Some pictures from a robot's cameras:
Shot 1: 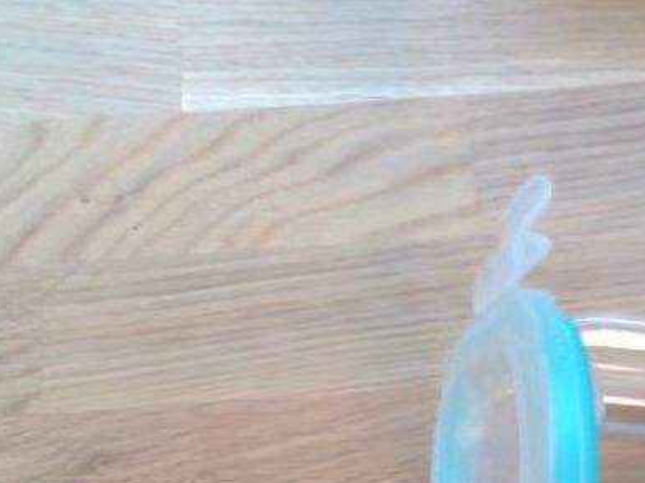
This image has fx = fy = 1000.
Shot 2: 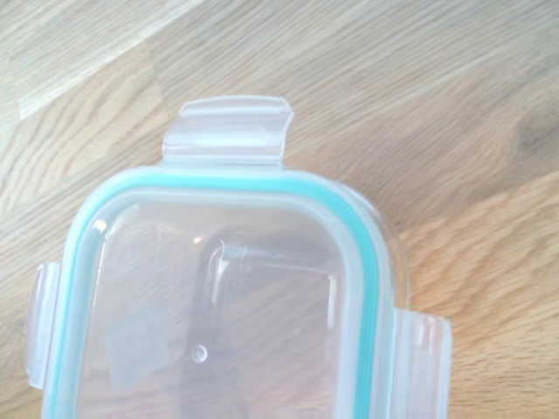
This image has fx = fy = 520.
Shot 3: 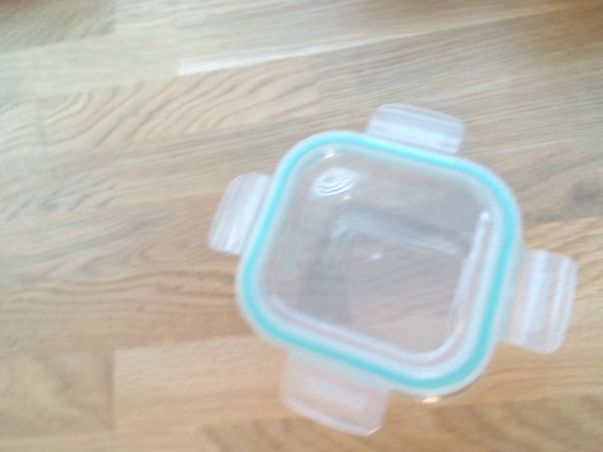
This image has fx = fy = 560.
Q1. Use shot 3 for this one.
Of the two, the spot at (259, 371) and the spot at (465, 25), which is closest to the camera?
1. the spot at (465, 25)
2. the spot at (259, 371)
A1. 2.

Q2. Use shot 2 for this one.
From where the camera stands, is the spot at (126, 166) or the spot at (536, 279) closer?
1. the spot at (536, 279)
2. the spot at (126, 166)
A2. 1.

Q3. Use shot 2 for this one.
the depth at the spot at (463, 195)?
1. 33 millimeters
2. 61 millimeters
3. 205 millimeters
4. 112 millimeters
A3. 3.

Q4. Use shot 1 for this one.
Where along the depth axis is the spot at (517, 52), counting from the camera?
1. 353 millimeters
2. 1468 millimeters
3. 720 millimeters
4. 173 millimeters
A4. 1.

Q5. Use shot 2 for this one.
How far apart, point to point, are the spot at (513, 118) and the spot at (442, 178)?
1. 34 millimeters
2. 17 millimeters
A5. 1.

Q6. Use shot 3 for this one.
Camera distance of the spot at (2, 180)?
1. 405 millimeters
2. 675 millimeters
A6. 1.

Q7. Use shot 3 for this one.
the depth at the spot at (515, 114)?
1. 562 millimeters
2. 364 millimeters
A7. 2.

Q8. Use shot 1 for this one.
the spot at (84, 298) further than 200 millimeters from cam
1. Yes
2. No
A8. 1.

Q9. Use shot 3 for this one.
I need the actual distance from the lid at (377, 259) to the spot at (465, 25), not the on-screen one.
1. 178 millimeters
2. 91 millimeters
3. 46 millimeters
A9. 1.

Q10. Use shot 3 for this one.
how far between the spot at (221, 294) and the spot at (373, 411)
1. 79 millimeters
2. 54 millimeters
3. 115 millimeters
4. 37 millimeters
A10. 3.

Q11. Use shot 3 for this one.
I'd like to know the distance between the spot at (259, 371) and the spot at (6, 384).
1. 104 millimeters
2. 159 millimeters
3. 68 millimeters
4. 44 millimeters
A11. 2.

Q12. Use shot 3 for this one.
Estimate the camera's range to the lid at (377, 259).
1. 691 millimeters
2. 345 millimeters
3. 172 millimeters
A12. 2.

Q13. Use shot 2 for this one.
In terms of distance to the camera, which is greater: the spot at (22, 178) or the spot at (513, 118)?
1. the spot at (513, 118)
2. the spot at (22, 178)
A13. 2.

